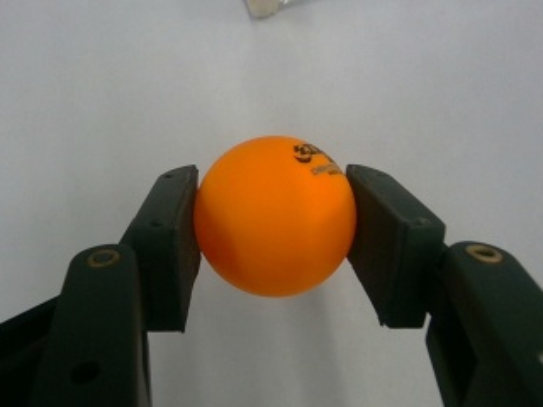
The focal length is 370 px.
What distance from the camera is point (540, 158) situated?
0.153m

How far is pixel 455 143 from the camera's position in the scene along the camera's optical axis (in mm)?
154

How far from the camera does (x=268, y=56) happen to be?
0.524 feet

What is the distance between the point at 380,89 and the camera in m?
0.157

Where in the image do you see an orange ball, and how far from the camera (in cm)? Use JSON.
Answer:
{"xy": [274, 214], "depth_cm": 9.0}

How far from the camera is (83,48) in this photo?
162 mm

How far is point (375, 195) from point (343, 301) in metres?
0.069

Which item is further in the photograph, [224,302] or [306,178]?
[224,302]

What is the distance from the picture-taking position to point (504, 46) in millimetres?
159

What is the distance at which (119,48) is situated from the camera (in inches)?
6.36

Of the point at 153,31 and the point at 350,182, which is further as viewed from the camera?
the point at 153,31

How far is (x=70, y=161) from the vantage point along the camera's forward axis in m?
0.155

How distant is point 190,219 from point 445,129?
0.377 feet

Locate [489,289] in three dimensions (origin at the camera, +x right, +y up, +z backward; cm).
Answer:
(3.7, -1.5, -6.6)

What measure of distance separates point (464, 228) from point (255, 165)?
0.099 meters

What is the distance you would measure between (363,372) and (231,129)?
11.0 cm

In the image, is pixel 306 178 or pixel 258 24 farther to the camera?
pixel 258 24

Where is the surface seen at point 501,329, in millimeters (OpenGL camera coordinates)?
(34, -19, -57)
